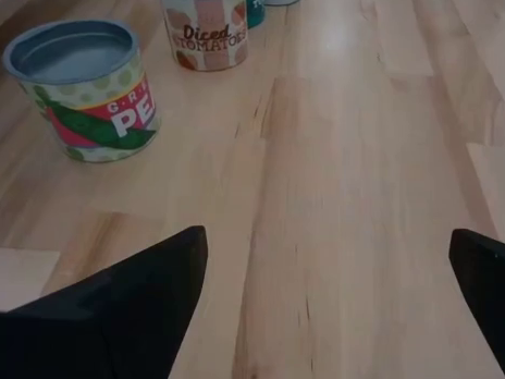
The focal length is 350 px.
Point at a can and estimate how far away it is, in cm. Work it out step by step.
Pixel: (71, 59)
Edges: (62, 22), (100, 162)
Span in the image = √((100 - 62)² + (162 - 22)²) = 145 px
True span ≈ 8.4 cm
Distance from the camera = focal length × true span / span in the image = 350 × 8.4 / 145 = 20.3 cm
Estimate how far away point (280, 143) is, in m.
0.237
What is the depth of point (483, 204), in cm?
21.8
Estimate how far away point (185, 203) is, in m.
0.202
